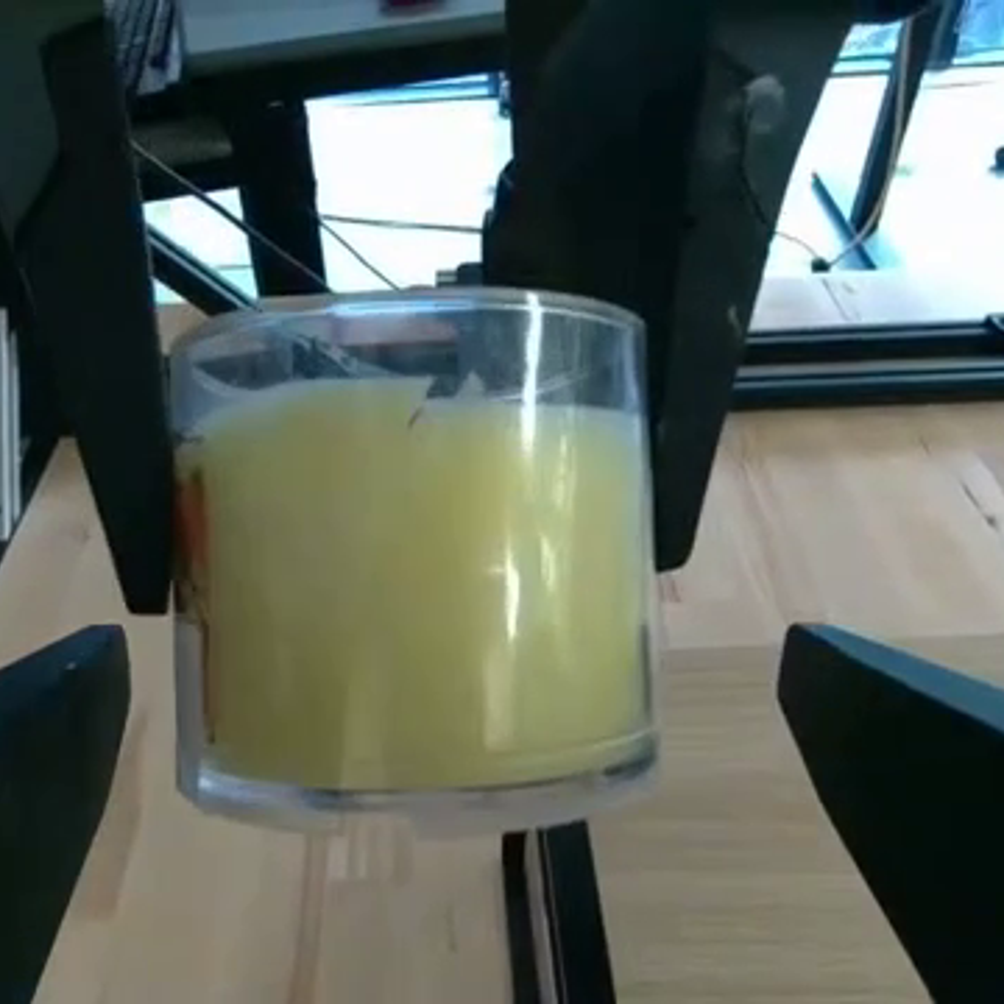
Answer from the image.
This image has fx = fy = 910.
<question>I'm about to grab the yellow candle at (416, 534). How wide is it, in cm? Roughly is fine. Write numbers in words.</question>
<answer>four centimetres</answer>
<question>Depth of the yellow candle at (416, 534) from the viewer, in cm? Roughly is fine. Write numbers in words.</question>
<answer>seven centimetres</answer>
